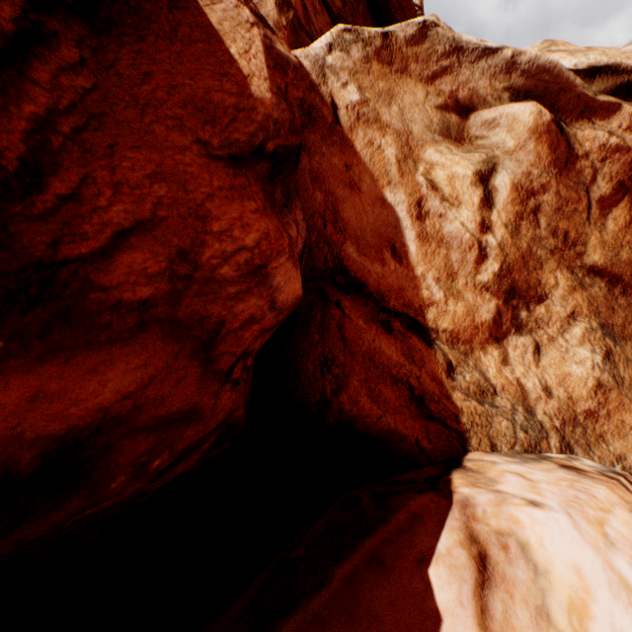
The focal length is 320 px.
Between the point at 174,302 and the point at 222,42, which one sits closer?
the point at 174,302

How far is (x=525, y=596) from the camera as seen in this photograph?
330cm

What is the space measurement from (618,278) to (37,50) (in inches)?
395

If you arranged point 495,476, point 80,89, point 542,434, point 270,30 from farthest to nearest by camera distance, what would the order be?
1. point 542,434
2. point 495,476
3. point 270,30
4. point 80,89

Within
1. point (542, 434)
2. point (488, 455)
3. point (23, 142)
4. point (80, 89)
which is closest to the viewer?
point (23, 142)

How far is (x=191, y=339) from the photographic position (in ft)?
9.83

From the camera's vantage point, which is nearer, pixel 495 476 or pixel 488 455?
pixel 495 476

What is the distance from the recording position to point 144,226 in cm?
257

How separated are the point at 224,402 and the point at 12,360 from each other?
2111mm

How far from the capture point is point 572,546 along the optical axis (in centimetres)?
367

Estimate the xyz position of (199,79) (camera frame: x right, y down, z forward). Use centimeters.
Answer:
(-113, -231, 308)

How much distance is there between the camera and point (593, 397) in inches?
257

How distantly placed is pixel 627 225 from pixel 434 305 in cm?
482

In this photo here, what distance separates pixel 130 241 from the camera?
2.48m

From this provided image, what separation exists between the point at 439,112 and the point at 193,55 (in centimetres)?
568

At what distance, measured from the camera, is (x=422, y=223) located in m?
6.32

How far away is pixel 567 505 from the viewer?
4219mm

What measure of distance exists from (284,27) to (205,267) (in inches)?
336

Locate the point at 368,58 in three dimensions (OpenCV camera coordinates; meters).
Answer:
(1.09, -5.33, 6.54)

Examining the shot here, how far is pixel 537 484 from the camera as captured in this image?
4805 millimetres

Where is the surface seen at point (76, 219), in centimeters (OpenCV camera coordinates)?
(-177, -71, 234)

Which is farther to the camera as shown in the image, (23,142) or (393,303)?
(393,303)

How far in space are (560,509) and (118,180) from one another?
6.15 meters
